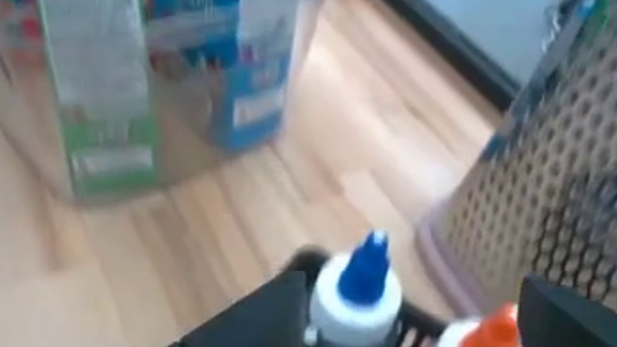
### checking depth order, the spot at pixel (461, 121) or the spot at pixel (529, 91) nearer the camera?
the spot at pixel (529, 91)

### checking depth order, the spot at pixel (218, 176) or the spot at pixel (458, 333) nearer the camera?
the spot at pixel (458, 333)

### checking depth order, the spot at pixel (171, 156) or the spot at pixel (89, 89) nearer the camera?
the spot at pixel (89, 89)

